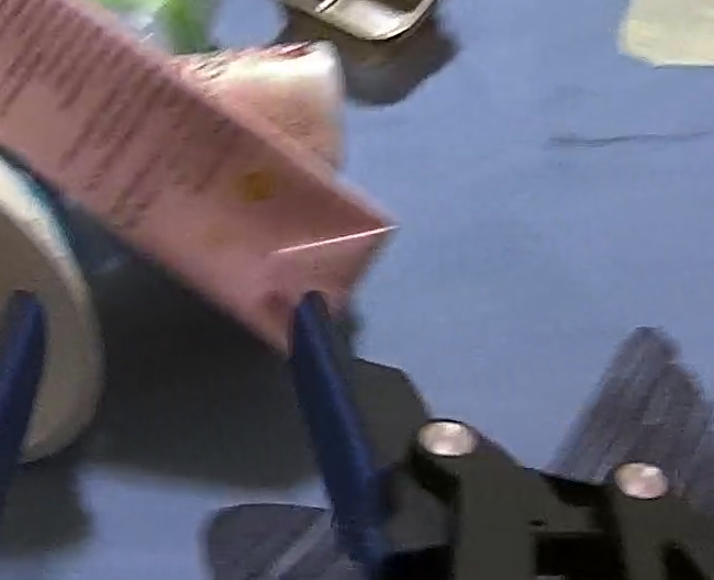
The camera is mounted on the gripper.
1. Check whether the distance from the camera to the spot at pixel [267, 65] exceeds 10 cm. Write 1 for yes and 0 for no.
1
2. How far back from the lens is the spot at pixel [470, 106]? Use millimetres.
258 mm
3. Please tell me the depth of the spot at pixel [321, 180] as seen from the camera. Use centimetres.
15 cm
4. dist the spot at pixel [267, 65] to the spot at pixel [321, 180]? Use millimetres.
67 mm
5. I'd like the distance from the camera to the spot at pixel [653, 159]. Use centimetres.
25 cm
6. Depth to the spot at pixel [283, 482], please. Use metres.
0.17 m
